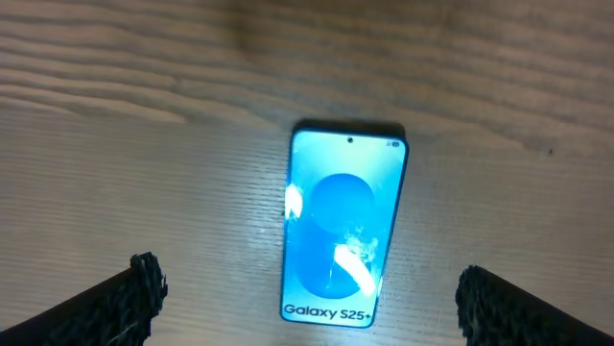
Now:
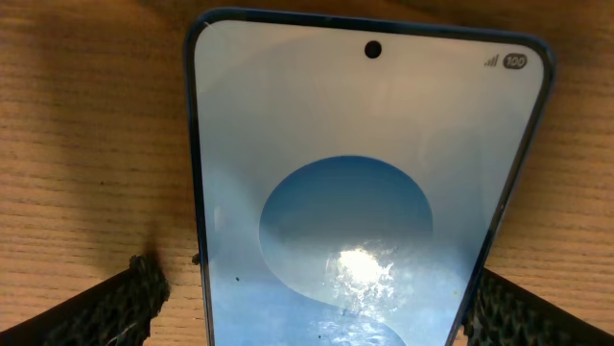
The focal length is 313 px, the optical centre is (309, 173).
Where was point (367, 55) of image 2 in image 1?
[348, 142]
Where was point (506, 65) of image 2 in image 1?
[393, 145]
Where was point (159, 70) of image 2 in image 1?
[278, 143]
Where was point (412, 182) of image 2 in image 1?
[365, 183]
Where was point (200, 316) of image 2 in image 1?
[279, 242]
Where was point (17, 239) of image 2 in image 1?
[211, 205]
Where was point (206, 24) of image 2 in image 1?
[297, 132]
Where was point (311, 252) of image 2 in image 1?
[328, 210]
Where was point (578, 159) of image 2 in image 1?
[429, 175]
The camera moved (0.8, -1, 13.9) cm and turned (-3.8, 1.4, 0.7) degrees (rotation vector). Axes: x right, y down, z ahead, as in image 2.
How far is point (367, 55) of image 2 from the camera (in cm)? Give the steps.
In image 1: (348, 142)
Lens distortion: small
Corrected for the turn = (348, 142) rotated by (3.8, -1.4, -0.7) degrees = (340, 121)
Disparity in y = 121 − 55 = 66 px
Pixels from centre = 121 − 173 = -52 px
Depth = (focal length × move down − pixels from centre × move ahead) ÷ disparity = (313 × (-1) − (-52) × 13.9) ÷ 66 = (-313 − (-722.8)) ÷ 66 = 409.8 ÷ 66 = 6.2 cm
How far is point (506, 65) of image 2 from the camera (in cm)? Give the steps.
In image 1: (393, 145)
Lens distortion: small
Corrected for the turn = (393, 145) rotated by (3.8, -1.4, -0.7) degrees = (385, 123)
Disparity in x = 385 − 506 = -121 px
Pixels from centre = 385 − 309 = 76 px
Depth = (focal length × move right − pixels from centre × move ahead) ÷ disparity = (313 × 0.8 − 76 × 13.9) ÷ (-121) = (250.4 − 1056.4) ÷ (-121) = -806 ÷ (-121) = 6.7 cm
